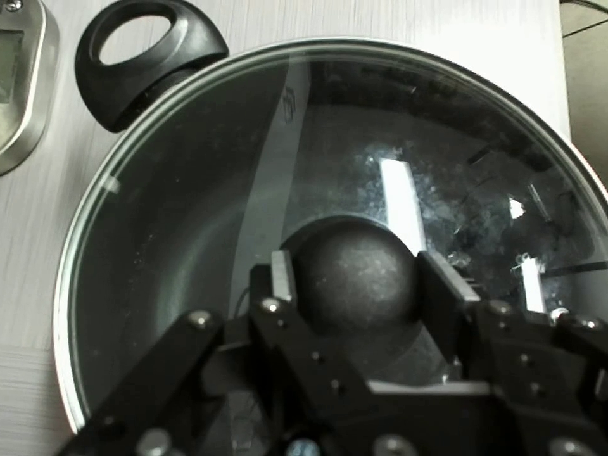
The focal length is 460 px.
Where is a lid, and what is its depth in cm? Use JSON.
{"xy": [321, 128], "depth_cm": 24.3}
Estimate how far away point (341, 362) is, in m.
0.096
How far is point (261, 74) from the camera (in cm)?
24.0
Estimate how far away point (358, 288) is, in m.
0.161
